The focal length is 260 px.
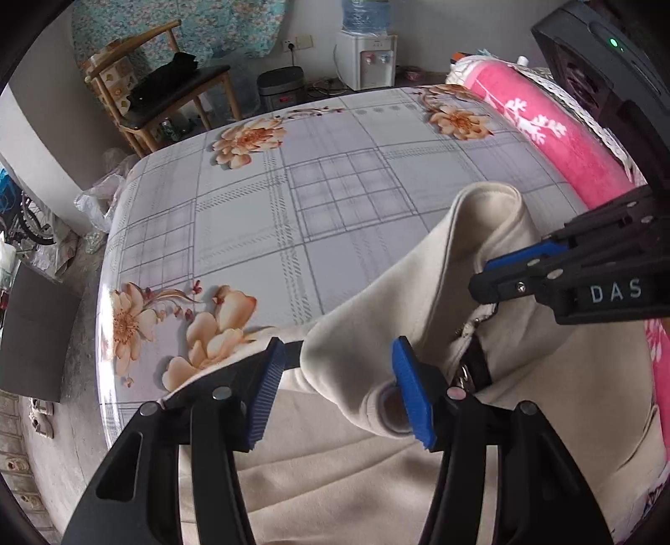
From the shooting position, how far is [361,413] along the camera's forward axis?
0.120m

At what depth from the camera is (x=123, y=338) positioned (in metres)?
0.172

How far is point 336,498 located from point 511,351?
0.479 ft

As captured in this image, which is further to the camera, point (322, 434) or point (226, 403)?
point (322, 434)

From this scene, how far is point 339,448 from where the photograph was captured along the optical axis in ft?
0.461

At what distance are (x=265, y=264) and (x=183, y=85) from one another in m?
0.900

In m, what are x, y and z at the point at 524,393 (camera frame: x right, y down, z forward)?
(0.121, 0.071, 0.119)

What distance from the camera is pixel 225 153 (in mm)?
262

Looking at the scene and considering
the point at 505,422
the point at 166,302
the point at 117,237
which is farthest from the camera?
the point at 117,237

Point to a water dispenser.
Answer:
(364, 59)

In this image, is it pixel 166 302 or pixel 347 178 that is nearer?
pixel 166 302

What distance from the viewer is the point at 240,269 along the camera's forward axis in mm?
196

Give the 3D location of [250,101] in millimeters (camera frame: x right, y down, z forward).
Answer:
(-454, -970, 1080)

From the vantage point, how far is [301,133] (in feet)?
0.874

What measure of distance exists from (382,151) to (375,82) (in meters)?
1.411

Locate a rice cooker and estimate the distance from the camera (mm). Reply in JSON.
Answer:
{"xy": [281, 88], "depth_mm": 933}

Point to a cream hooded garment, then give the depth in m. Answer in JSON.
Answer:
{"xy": [335, 482], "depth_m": 0.126}

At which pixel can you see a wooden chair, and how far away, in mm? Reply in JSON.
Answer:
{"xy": [168, 92], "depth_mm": 567}

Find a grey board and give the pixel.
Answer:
(38, 331)

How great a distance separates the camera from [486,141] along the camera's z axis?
9.62 inches

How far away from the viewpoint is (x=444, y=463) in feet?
0.168

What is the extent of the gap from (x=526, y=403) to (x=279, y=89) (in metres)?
1.320

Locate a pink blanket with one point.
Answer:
(557, 138)
